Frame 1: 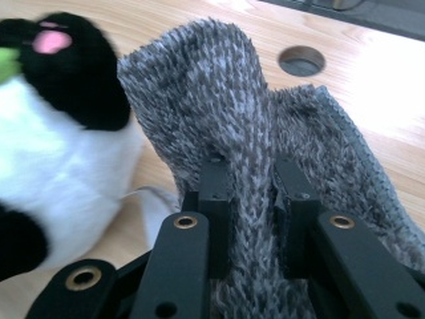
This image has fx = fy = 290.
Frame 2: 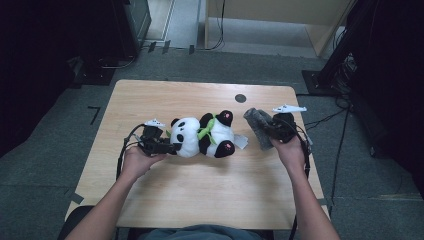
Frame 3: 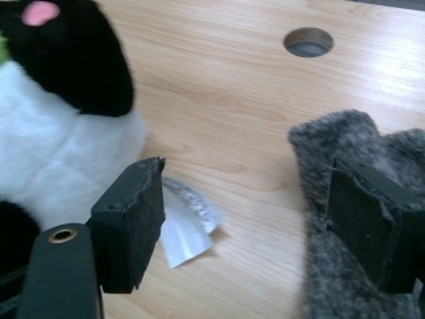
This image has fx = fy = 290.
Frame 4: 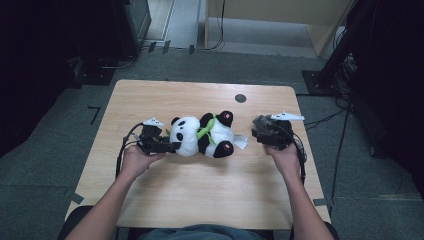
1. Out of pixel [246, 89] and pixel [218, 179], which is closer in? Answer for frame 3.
That's pixel [218, 179].
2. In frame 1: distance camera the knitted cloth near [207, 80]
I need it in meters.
0.090 meters, roughly.
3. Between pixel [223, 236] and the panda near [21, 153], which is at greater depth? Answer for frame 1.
I'd go with the panda near [21, 153].
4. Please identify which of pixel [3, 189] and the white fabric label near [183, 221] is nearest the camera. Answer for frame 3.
That's pixel [3, 189].
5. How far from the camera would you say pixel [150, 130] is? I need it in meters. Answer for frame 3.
The depth is 0.251 meters.
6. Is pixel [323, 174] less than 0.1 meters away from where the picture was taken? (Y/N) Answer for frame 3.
N
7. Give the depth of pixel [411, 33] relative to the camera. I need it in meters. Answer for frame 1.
Pixel [411, 33] sits about 1.248 meters away.
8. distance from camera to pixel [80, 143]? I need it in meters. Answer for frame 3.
That's 0.155 meters.
